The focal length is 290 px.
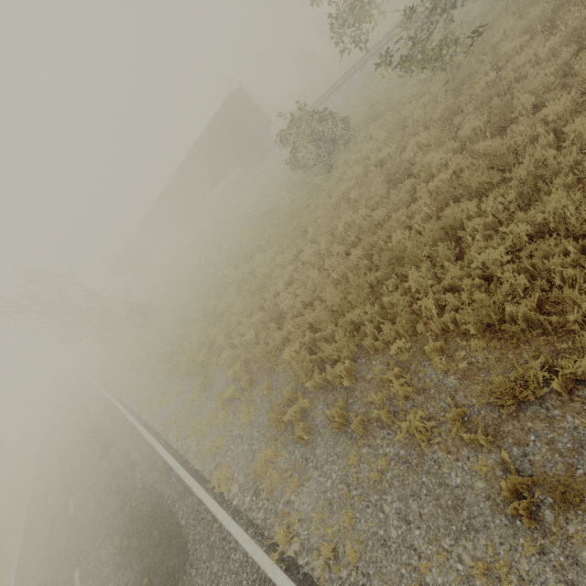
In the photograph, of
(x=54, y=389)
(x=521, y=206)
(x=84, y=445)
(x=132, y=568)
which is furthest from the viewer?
(x=54, y=389)

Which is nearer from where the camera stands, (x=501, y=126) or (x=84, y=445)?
(x=501, y=126)

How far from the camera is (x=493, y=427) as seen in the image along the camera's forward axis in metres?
3.57

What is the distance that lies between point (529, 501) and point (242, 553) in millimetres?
4422

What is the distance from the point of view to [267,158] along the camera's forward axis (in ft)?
80.5

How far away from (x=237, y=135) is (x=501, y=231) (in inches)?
925

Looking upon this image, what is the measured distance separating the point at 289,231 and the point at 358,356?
21.0ft

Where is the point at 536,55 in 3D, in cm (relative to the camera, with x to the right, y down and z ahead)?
(588, -575, 709)

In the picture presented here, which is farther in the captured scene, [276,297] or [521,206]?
[276,297]

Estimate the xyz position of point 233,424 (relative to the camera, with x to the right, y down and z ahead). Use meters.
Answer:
(-1.53, 3.35, 7.48)

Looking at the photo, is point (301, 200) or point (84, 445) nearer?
point (301, 200)

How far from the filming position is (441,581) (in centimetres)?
313

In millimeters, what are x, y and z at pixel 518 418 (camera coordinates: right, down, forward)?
(2652, 1480, 3443)

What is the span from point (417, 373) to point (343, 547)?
8.65ft

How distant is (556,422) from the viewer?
3195 millimetres

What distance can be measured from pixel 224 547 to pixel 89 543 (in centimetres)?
680

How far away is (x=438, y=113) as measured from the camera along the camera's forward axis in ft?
27.0

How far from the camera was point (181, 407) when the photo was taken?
1016 cm

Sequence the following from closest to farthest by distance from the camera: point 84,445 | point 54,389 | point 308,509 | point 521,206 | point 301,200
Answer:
point 308,509
point 521,206
point 301,200
point 84,445
point 54,389

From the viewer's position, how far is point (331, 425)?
4949 mm

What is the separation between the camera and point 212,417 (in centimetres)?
826
